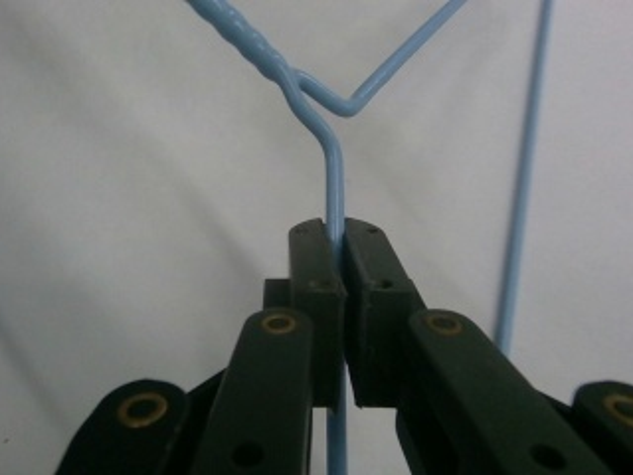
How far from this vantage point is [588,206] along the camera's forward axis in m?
0.18

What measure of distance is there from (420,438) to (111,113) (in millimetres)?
155

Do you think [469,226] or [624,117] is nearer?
[469,226]

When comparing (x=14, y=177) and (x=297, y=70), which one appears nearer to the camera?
(x=14, y=177)

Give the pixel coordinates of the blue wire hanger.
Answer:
(329,179)

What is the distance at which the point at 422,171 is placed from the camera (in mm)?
175

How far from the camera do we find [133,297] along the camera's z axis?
141 millimetres

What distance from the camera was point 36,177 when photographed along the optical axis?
0.15 meters

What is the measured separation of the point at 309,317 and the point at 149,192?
0.335 feet

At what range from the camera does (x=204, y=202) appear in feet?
0.51

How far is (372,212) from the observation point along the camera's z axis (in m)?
0.17

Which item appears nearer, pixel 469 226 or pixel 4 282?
pixel 4 282

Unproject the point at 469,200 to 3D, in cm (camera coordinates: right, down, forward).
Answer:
(6.0, -1.5, 17.4)

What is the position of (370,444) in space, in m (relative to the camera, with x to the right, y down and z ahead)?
(0.017, 0.066, 0.138)

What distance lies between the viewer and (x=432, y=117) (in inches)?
7.26

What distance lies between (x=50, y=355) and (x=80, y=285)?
23mm

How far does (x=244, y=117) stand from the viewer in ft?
0.56

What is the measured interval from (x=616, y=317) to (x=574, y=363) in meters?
0.03
